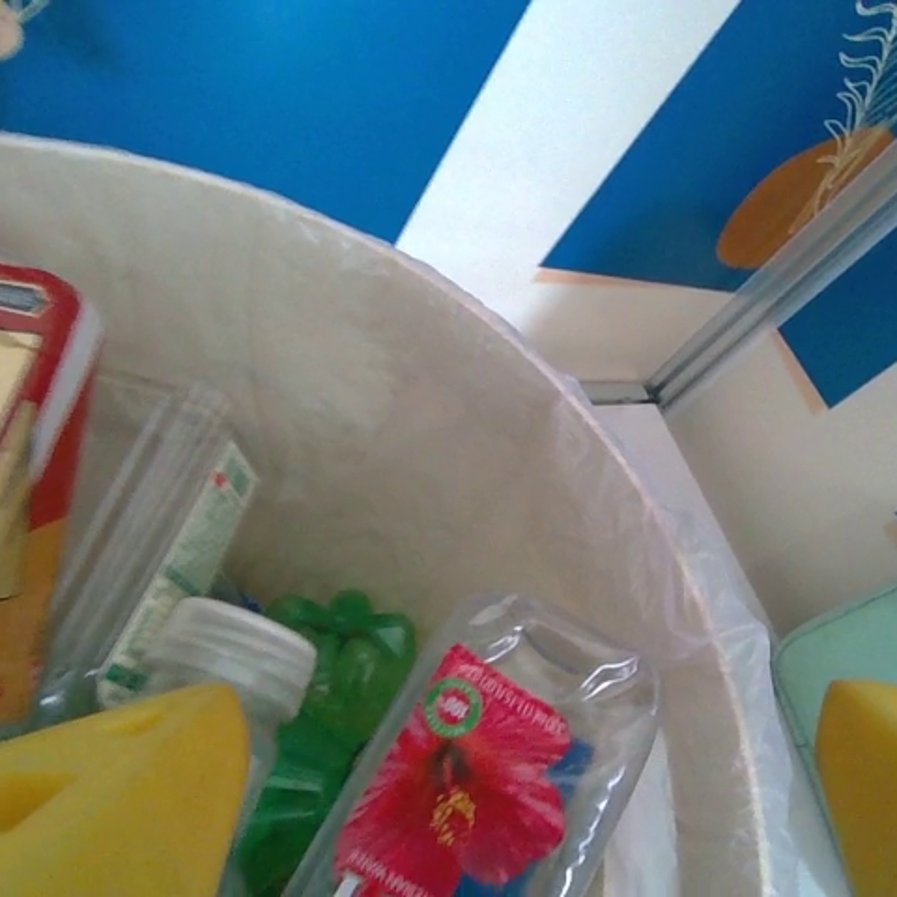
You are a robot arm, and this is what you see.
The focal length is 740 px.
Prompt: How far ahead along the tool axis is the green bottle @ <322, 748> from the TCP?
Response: Close to 89 mm.

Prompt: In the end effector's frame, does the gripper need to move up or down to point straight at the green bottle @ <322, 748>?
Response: The gripper should go down.

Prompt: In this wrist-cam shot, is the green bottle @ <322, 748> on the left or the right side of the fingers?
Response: The green bottle @ <322, 748>? left.

